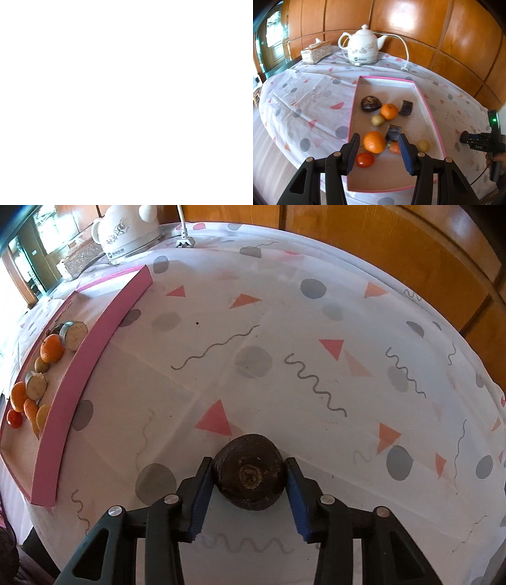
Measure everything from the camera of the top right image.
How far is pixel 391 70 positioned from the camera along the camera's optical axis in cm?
35.5

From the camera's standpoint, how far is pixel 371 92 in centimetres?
28.1

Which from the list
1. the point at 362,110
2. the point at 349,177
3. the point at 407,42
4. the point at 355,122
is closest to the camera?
the point at 349,177

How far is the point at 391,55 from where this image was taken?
0.474 meters

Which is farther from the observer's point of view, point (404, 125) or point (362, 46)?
point (362, 46)

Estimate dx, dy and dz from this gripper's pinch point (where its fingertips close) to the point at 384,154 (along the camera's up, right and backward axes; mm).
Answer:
(-49, 10, -41)

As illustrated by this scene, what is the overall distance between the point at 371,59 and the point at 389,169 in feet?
1.405

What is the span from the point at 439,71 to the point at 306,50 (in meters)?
0.729

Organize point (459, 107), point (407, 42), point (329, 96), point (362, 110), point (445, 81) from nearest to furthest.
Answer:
point (362, 110) → point (329, 96) → point (459, 107) → point (407, 42) → point (445, 81)

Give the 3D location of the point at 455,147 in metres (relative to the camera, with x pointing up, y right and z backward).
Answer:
(-0.107, 0.222, -0.201)

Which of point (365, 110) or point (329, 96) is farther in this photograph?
point (329, 96)

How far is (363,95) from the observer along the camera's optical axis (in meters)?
0.265

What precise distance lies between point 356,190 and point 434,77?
1.750ft

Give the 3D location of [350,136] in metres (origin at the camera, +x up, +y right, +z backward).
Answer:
(-0.048, -0.052, -0.169)

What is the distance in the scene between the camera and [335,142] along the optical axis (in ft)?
0.568

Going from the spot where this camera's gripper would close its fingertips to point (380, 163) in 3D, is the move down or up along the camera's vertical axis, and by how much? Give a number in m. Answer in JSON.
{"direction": "down", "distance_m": 0.064}

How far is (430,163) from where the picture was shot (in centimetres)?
6.1

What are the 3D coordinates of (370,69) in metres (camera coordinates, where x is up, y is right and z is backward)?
(0.158, -0.034, -0.355)

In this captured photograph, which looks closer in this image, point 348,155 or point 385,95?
point 348,155

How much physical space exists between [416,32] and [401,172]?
0.551 metres

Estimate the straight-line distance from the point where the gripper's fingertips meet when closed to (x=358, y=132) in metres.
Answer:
0.077

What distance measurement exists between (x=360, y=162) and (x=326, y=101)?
0.190m

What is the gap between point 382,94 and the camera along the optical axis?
283 mm

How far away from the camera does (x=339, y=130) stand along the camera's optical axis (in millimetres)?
192

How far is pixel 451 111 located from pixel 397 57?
15.15 inches

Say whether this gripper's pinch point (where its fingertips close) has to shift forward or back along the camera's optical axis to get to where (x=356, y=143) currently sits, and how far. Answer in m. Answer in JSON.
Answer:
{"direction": "back", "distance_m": 0.033}

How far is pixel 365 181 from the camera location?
13.2 cm
